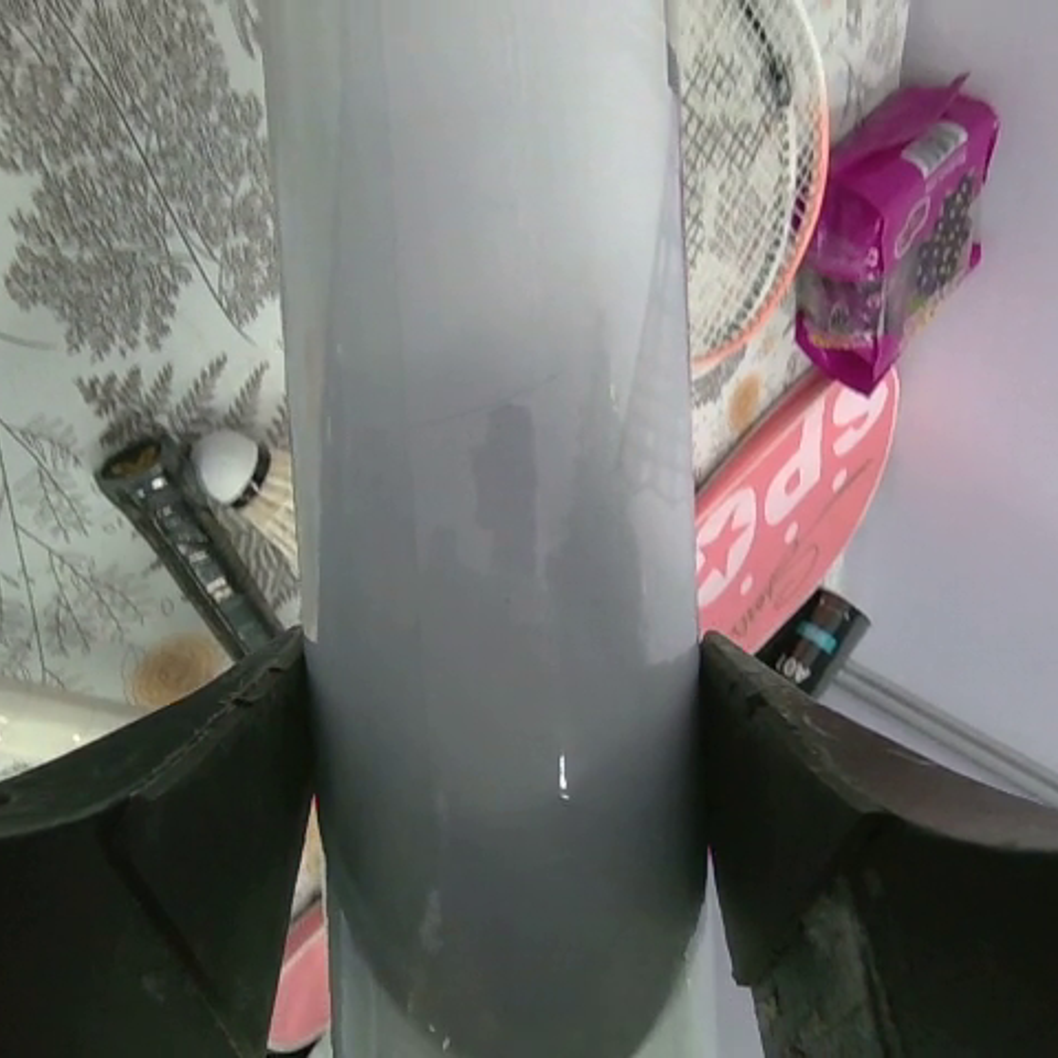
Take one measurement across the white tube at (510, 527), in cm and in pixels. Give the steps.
Physical span ≈ 5.4 cm
Opposite edges: (300, 536), (690, 520)
Span in pixels = √((690 - 300)² + (536 - 520)²) = 390 px
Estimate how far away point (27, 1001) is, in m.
0.063
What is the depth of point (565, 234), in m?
0.106
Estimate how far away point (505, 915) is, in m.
0.112
